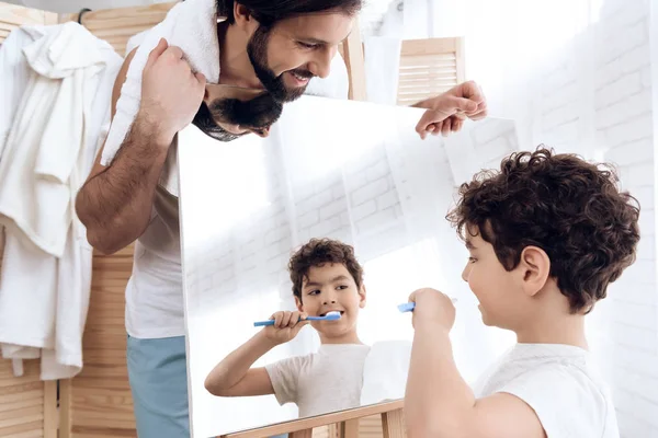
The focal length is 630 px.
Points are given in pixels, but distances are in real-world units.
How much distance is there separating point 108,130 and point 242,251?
1.22 feet

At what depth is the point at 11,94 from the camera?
196 centimetres

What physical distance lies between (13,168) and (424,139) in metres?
1.27

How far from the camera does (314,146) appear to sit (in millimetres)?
1167

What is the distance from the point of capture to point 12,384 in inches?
77.2

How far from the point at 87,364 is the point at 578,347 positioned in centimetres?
158

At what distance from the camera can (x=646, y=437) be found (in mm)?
1558

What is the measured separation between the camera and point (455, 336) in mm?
1272

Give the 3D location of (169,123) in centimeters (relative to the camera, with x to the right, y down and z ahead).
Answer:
(-26, -16, 103)

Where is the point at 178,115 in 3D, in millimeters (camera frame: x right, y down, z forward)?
(-249, -171, 1040)

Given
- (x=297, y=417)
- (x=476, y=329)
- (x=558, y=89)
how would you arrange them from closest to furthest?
(x=297, y=417) < (x=476, y=329) < (x=558, y=89)

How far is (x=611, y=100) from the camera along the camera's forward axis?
1.64m

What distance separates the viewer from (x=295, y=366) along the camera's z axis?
3.55 ft

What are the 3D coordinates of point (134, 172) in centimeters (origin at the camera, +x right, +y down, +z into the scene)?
(-33, -8, 107)

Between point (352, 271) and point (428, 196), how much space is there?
0.25 m

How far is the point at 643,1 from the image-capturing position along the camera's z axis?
4.99ft

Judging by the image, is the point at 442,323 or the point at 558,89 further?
the point at 558,89

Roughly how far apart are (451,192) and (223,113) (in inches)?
20.5

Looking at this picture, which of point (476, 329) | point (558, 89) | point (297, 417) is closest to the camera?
point (297, 417)

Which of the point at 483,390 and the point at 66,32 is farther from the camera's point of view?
the point at 66,32

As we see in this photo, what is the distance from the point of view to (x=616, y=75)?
162 cm

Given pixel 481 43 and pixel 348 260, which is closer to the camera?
pixel 348 260

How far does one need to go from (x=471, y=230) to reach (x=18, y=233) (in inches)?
56.2
